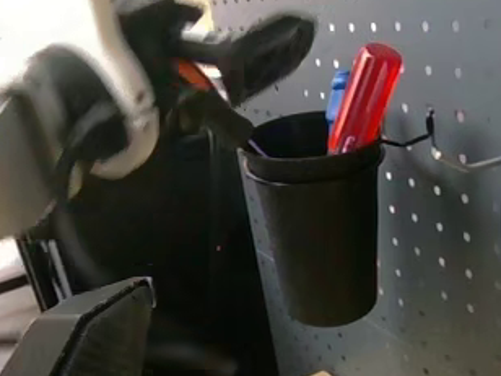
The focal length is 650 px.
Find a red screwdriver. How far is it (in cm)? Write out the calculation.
Position in the image: (368, 93)
Opposite edges: (349, 152), (384, 44)
Apparent size = sqrt((384 - 349)^2 + (152 - 44)^2) = 114 px
Actual size: about 5.9 cm
Depth = focal length * actual size / apparent size = 650 * 5.9 / 114 = 33.6 cm
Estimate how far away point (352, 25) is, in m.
0.409
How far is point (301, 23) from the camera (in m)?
0.287
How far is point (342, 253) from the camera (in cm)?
38.0
